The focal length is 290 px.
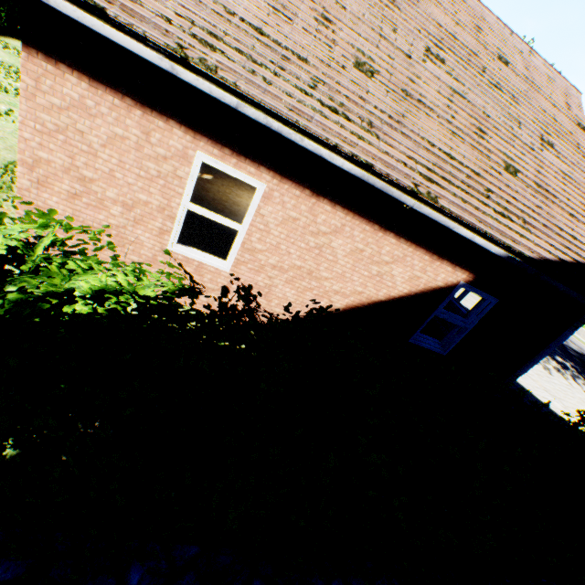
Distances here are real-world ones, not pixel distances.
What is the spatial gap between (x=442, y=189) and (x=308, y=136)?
7.53 ft

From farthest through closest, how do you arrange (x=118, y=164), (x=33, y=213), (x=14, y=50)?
(x=14, y=50) > (x=118, y=164) > (x=33, y=213)

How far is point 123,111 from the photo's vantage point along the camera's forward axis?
3.73 m

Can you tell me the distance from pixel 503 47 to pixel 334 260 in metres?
7.28

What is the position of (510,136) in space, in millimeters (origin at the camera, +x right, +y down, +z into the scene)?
(4463, -3191, 5988)

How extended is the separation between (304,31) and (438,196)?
10.2ft

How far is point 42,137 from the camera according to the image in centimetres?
381

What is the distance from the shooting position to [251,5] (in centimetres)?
397

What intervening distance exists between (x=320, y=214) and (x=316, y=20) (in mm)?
2913

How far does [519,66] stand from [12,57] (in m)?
20.7

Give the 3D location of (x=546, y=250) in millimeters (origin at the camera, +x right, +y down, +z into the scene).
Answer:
(4604, -755, 5309)

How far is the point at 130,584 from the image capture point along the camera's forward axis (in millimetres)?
2332

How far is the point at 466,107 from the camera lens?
5.59 meters

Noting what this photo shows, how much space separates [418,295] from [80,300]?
5316 millimetres

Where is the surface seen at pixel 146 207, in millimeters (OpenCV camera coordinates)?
(-2175, -1275, 4363)

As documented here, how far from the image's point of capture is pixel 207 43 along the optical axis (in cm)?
348

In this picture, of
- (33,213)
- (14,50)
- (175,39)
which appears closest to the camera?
(33,213)

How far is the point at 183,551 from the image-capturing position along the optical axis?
8.64 feet

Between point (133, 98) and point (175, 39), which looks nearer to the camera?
point (175, 39)

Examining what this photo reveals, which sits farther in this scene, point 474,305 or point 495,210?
point 474,305

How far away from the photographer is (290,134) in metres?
3.62

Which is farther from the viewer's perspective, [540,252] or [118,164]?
[540,252]

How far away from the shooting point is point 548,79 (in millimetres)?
7801
